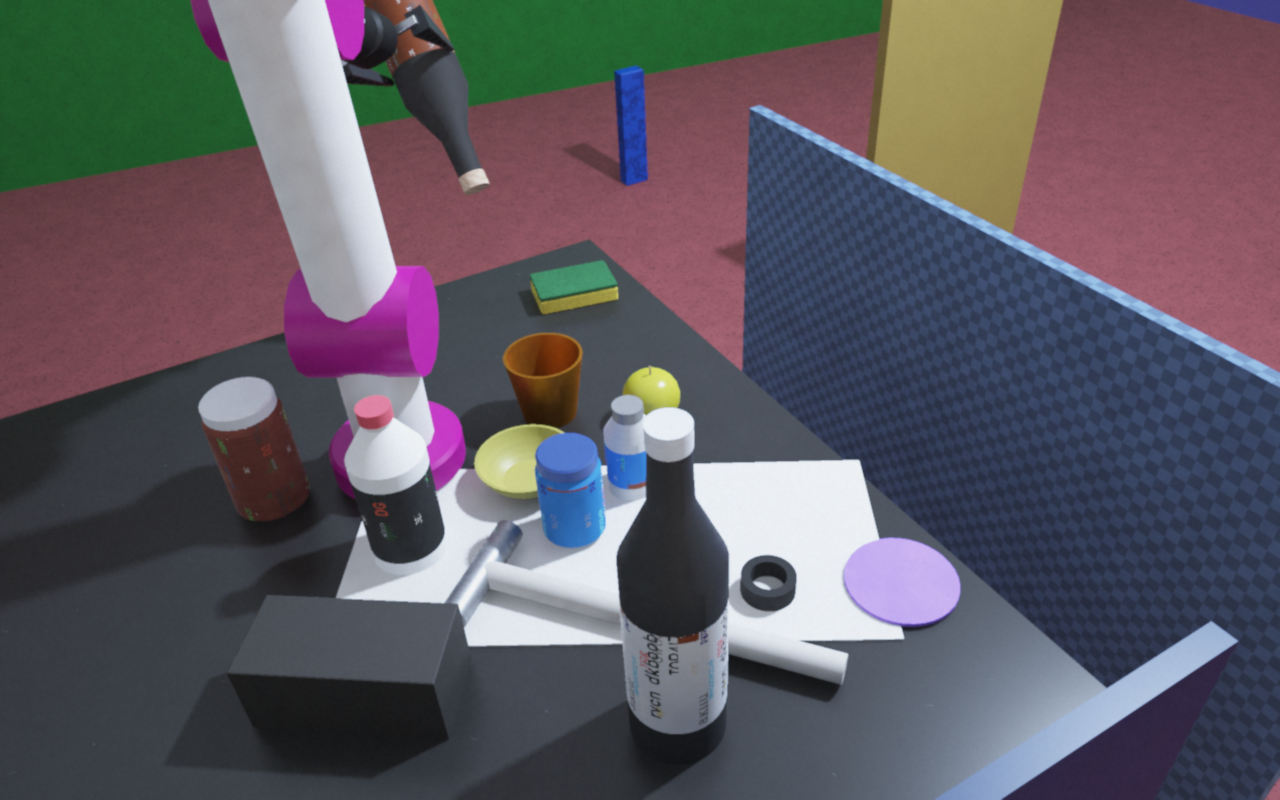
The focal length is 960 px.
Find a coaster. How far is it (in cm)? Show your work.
Position in the image: (901, 582)
Edge pixels: (844, 571), (958, 593)
Apparent size = √((958 − 844)² + (593 − 571)²) = 116 px
Actual size ≈ 9.8 cm
Distance from the camera = focal length × actual size ÷ apparent size = 960 × 9.8 ÷ 116 = 81.1 cm
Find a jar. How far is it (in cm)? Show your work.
Position in the image: (254, 448)
Edge pixels: (229, 380), (277, 518)
Apparent size = √((277 − 229)² + (518 − 380)²) = 146 px
Actual size ≈ 14.2 cm
Distance from the camera = focal length × actual size ÷ apparent size = 960 × 14.2 ÷ 146 = 93.4 cm
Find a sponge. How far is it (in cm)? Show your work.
Position in the image: (573, 287)
Edge pixels: (533, 294), (614, 279)
Apparent size = √((614 − 533)² + (294 − 279)²) = 82 px
Actual size ≈ 10.6 cm
Distance from the camera = focal length × actual size ÷ apparent size = 960 × 10.6 ÷ 82 = 124.1 cm
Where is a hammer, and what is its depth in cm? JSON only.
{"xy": [607, 609], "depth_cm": 81.6}
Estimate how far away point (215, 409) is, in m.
0.88
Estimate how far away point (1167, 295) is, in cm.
268.5
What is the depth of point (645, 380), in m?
1.02
